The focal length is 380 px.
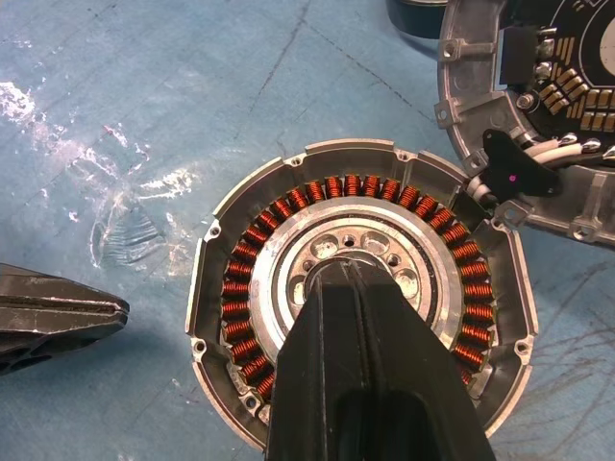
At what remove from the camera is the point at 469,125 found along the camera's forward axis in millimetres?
110

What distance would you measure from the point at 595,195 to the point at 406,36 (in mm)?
134

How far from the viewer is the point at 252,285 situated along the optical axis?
0.380 ft

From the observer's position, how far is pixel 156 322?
0.14m

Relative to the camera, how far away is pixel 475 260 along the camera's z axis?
111 millimetres

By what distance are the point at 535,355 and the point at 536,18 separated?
0.10m

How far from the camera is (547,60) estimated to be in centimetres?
9.4

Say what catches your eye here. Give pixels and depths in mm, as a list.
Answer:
- lid (539, 95): 97 mm

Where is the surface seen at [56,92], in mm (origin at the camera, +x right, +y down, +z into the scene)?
(-129, -73, 197)

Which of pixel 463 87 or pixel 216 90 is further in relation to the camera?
pixel 216 90

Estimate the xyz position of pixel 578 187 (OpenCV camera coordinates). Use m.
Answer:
(0.067, -0.011, 0.091)

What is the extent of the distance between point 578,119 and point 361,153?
5.9 centimetres

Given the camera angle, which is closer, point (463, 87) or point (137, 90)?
point (463, 87)

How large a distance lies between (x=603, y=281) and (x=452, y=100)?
8.4 cm

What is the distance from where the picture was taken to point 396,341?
0.06 metres

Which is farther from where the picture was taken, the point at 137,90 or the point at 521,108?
the point at 137,90

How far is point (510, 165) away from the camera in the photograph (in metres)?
0.10

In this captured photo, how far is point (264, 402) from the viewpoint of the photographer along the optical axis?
10.3 centimetres
